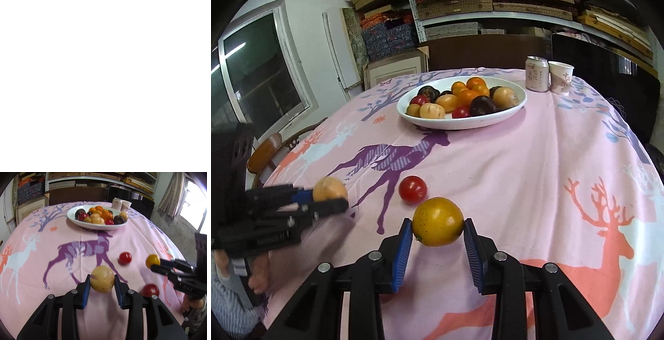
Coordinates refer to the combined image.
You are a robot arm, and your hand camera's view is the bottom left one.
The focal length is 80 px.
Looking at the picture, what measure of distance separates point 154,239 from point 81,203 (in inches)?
20.42

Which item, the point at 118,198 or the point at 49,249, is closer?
the point at 49,249

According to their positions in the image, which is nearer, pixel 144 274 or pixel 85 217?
pixel 144 274

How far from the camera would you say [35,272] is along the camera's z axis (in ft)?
0.422

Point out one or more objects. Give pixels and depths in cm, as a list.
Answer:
- pale yellow fruit (102, 279): 9.4 cm
- table (129, 239): 25.9 cm

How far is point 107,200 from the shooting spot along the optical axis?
94.9 cm

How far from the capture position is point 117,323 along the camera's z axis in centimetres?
9.9

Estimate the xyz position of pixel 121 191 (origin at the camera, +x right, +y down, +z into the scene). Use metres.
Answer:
(0.651, -2.240, 1.971)

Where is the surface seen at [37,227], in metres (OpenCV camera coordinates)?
(-0.271, -0.127, 0.234)

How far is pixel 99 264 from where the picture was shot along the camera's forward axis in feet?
0.571

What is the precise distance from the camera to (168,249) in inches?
10.62

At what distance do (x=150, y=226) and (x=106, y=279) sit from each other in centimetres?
44.2

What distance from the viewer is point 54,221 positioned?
0.272 m

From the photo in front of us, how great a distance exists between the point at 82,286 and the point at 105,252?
0.127m

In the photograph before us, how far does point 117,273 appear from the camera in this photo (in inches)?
6.59

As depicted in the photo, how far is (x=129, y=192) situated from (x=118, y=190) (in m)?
0.431

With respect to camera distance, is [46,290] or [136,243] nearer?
[46,290]

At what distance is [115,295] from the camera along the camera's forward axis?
13.5cm
